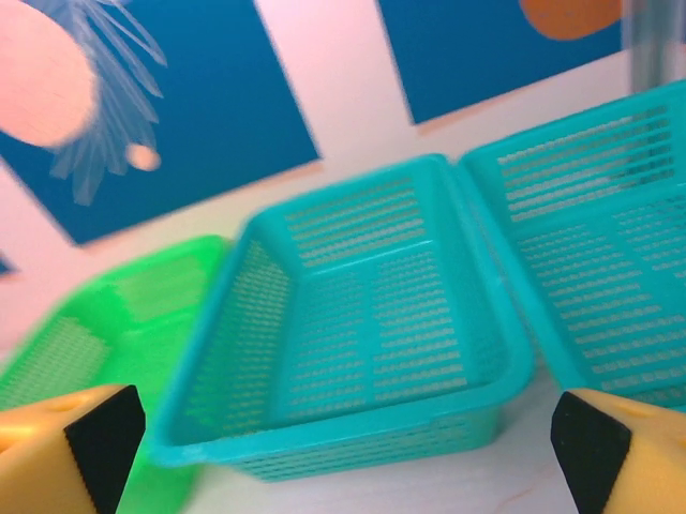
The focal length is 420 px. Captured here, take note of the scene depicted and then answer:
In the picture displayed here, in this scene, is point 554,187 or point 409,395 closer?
point 409,395

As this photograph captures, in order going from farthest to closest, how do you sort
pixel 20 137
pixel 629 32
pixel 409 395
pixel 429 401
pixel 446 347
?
pixel 20 137 > pixel 629 32 > pixel 446 347 > pixel 409 395 > pixel 429 401

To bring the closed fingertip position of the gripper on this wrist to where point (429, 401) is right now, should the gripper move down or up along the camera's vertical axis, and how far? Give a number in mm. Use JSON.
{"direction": "down", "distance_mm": 47}

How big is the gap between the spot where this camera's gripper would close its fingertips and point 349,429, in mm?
159

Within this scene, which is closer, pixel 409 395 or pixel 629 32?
pixel 409 395

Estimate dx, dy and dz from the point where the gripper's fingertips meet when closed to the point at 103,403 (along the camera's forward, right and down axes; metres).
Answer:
(-0.012, -0.048, -0.005)

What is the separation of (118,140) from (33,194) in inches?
6.59

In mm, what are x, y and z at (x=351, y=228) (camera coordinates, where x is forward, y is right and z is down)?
(539, 13, -36)

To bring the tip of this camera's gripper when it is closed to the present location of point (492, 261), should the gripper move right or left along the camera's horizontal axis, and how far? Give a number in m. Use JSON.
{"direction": "right", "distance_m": 0.109}

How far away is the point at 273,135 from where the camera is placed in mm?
544

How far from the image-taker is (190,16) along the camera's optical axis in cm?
46.9

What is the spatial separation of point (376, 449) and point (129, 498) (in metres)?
0.189

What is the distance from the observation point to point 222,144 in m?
0.551

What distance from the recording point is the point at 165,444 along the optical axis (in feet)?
0.928

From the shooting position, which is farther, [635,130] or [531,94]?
[531,94]

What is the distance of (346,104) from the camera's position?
1.704 feet

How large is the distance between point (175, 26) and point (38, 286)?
0.493 m

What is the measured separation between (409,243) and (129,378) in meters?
0.398

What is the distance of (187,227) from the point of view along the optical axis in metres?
0.624

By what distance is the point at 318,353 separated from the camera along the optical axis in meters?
0.445

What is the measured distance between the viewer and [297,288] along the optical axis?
544mm

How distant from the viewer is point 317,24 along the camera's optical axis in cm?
47.1

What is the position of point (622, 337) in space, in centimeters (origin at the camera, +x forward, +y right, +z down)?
(33.5, 22.6, 6.5)

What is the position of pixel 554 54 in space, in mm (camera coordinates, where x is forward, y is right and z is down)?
(482, 247, -235)

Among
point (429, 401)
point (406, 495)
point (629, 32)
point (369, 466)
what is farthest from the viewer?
point (629, 32)

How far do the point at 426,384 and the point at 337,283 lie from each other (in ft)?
0.661

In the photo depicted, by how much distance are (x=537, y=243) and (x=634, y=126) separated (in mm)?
151
